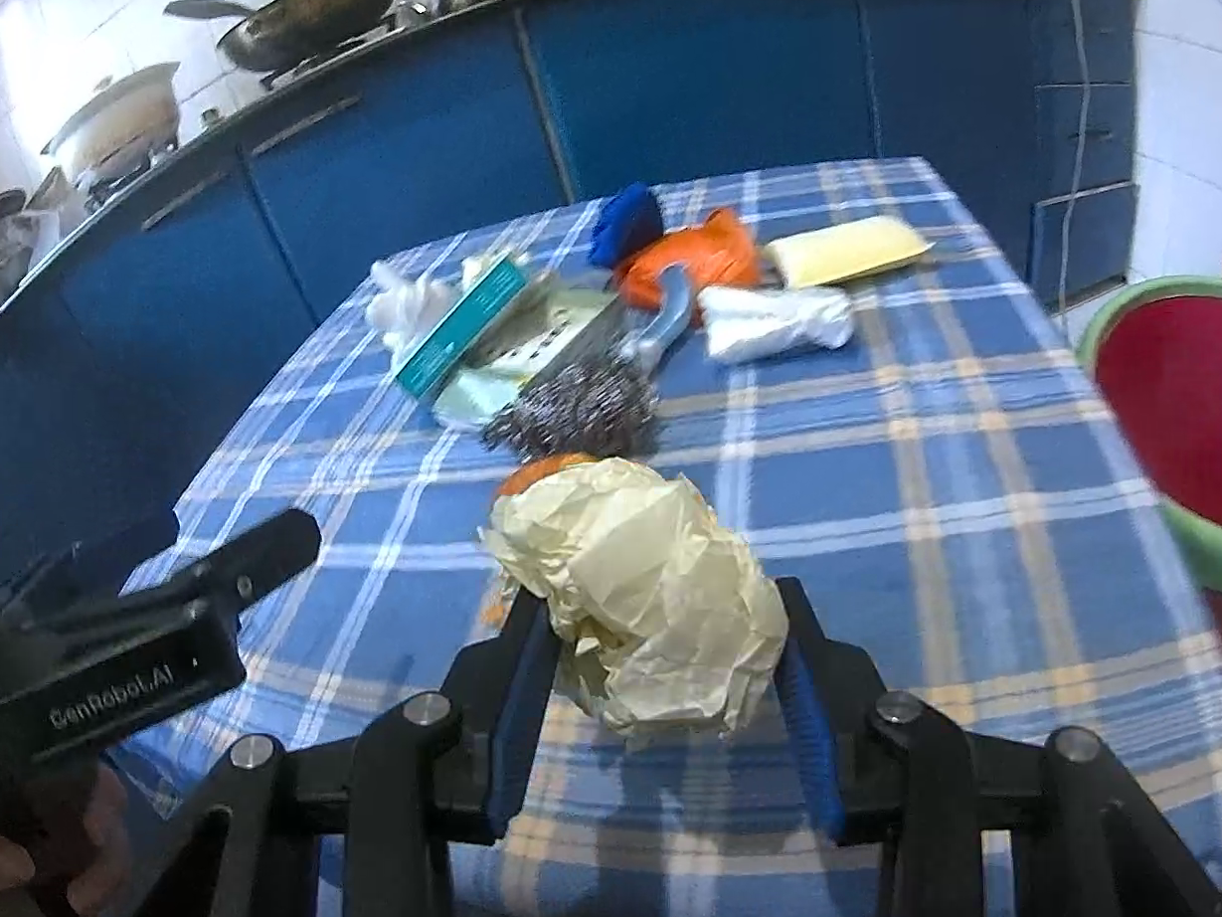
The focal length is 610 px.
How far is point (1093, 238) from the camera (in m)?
1.053
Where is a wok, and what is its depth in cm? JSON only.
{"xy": [313, 18], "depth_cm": 61.3}
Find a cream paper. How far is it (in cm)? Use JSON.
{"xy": [667, 611], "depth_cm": 9.9}
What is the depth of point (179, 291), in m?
0.619
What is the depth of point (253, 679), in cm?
20.9
